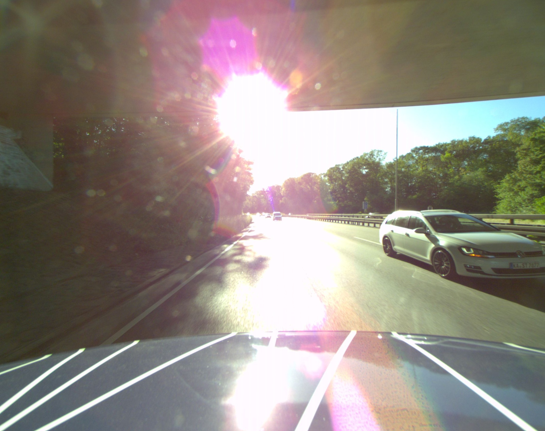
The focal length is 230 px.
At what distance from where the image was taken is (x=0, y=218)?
725 cm

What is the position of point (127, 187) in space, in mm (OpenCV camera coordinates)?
(-8650, -1683, 13917)

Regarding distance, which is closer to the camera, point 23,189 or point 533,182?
point 23,189

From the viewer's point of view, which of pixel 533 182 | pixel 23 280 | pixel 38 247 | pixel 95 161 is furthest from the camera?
pixel 533 182

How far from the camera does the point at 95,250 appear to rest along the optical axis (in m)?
8.59

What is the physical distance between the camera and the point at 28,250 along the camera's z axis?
668cm

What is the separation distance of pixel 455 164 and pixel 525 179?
43718 millimetres

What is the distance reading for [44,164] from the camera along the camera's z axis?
10793 mm

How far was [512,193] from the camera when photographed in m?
36.4

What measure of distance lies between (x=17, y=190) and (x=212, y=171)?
20118mm

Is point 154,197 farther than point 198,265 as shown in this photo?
Yes

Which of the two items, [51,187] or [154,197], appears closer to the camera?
[51,187]

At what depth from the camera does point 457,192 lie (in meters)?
65.3

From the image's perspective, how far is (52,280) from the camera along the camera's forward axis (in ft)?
20.1

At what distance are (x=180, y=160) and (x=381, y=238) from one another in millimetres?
14617

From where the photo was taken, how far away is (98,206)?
38.3 ft

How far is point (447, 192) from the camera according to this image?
2567 inches

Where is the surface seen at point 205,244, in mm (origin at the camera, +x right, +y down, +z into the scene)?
(-3441, 1469, 12030)

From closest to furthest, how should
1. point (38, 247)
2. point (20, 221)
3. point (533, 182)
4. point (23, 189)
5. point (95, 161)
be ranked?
point (38, 247), point (20, 221), point (23, 189), point (95, 161), point (533, 182)

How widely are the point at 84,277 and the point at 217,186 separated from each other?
2763 cm

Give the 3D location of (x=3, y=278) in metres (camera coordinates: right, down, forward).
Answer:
(-6.21, 1.46, 5.44)

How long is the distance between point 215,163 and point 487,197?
68.1 metres

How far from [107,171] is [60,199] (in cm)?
516
